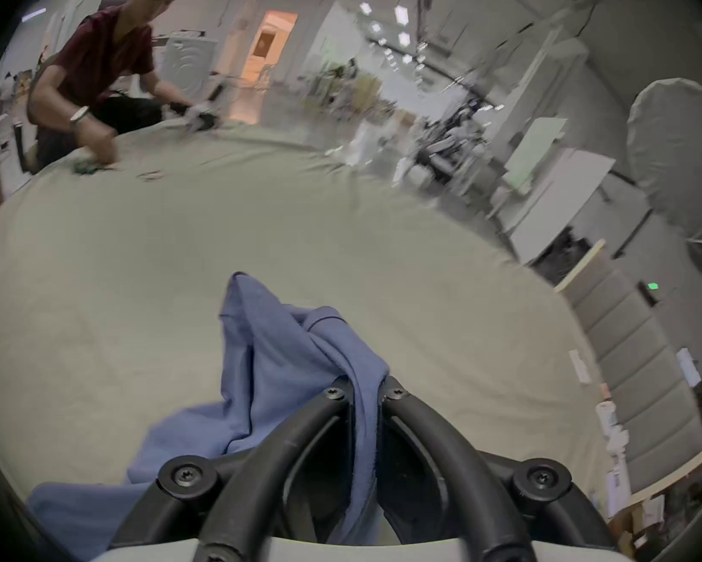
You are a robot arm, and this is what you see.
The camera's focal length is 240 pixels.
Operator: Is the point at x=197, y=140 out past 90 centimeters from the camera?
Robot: No.
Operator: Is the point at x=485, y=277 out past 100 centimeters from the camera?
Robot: No.
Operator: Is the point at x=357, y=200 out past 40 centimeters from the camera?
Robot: Yes.
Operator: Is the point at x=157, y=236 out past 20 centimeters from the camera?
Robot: Yes.
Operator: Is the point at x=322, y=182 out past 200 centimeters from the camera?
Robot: No.
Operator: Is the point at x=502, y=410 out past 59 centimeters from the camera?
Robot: No.
